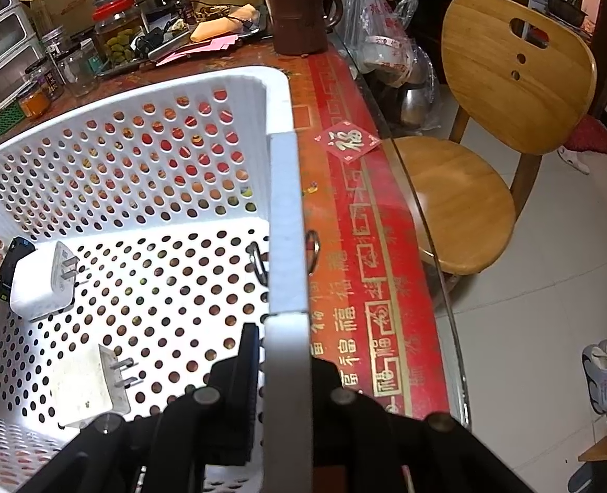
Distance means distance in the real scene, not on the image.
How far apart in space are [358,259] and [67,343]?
9.13 inches

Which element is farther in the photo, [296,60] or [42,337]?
[296,60]

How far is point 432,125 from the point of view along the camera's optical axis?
0.886m

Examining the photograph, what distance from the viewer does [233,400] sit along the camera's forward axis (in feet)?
0.257

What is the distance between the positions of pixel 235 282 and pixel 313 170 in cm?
12.9

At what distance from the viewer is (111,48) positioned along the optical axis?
0.448 meters

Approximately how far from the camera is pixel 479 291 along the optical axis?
3.229 ft

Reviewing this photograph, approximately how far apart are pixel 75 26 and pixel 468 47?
45.16 inches

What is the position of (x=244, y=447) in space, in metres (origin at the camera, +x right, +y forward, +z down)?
(-0.013, 0.066, 0.049)

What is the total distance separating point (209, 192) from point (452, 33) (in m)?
0.756

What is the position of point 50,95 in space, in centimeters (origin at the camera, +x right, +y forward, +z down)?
(-53.5, 47.6, -33.4)

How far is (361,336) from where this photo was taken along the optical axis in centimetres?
20.0

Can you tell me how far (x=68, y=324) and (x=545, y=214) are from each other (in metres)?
1.636

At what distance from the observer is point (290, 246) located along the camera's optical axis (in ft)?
0.281

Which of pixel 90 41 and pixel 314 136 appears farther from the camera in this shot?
pixel 90 41

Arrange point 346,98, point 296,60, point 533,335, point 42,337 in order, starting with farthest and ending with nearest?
point 533,335
point 296,60
point 346,98
point 42,337

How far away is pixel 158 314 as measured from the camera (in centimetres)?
20.2

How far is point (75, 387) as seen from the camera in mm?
149

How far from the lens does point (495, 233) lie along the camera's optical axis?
0.670 metres

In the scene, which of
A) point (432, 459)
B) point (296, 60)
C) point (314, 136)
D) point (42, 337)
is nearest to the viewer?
point (432, 459)

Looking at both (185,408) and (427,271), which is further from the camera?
(427,271)

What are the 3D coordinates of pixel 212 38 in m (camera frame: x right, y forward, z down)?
(-0.151, 0.462, -0.367)

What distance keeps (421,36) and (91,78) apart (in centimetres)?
83.6
